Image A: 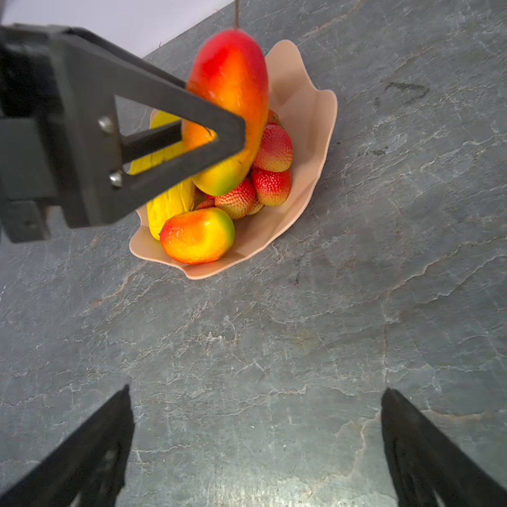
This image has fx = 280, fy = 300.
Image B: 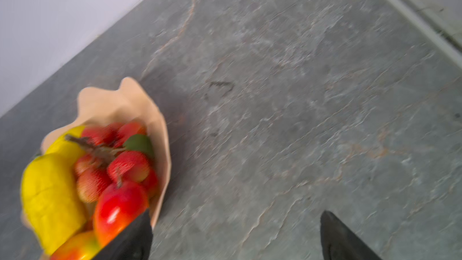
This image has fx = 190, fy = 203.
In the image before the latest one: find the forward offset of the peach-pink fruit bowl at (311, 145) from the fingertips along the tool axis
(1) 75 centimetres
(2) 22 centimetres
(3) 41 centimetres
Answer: 2
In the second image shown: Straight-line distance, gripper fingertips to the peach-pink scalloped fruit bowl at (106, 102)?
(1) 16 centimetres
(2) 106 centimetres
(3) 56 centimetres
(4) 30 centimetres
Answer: 4
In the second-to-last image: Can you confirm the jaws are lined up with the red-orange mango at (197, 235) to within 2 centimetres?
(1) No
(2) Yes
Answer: 1
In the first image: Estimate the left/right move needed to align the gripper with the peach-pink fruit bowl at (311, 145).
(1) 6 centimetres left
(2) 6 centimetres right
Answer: 2
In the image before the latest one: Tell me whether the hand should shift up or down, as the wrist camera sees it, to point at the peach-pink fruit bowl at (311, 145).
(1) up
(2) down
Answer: 1
